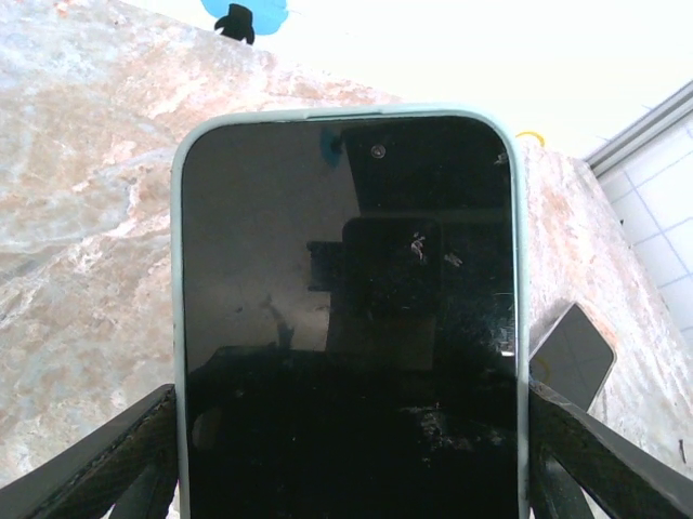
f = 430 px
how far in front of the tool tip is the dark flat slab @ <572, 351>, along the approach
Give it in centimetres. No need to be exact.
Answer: approx. 25 centimetres
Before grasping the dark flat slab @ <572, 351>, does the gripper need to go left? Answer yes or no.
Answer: no
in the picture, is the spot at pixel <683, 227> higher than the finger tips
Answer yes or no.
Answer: yes
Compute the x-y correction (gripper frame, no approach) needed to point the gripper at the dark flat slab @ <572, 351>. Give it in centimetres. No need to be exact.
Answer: right by 22 centimetres and down by 19 centimetres
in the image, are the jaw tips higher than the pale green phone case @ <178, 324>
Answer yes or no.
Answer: no
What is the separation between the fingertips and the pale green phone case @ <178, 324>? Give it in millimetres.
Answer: approx. 42 millimetres
